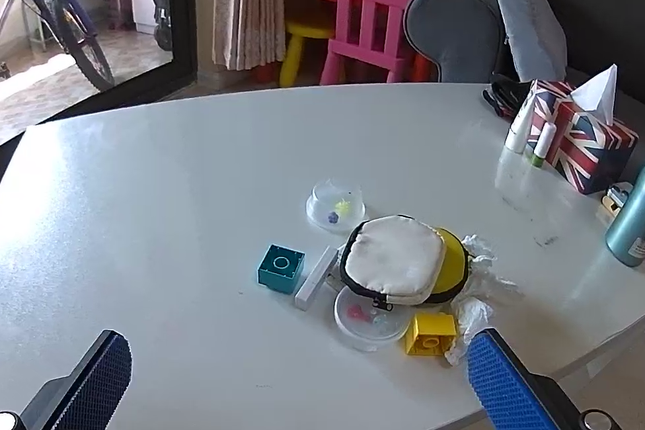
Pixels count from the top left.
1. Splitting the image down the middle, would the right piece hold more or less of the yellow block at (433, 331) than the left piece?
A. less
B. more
B. more
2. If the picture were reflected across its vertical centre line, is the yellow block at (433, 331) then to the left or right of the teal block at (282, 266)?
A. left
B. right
A. left
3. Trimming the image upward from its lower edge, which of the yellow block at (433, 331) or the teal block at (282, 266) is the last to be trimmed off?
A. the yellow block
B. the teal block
B. the teal block
